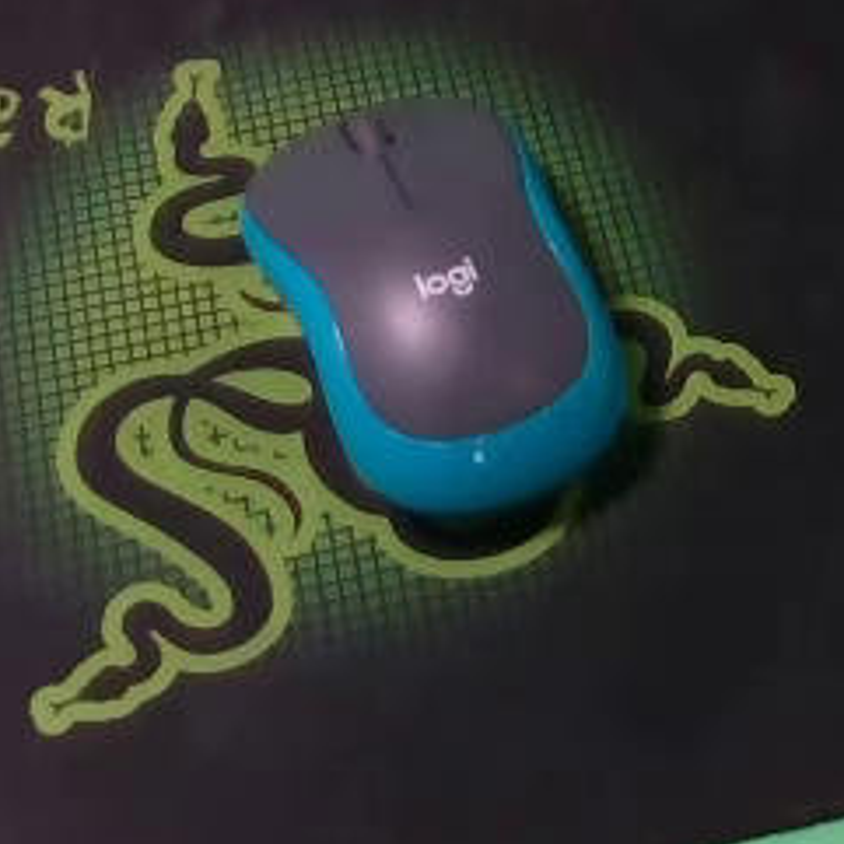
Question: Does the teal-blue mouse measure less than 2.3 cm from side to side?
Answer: No

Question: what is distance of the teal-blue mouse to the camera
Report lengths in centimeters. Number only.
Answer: 36.2

